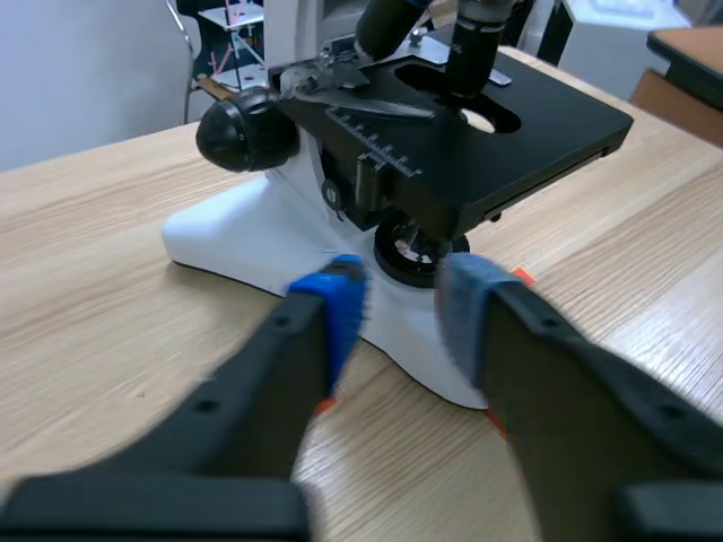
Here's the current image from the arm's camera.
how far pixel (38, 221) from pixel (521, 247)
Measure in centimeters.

Looks like 45.1 centimeters.

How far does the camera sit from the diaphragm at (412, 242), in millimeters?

Maybe 293 millimeters.

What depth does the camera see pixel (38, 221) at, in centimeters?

The depth is 40.1 centimeters.

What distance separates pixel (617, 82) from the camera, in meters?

Looks like 1.723 meters.

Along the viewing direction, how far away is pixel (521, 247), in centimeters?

Depth: 43.1 centimeters.

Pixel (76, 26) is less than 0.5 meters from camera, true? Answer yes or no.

no

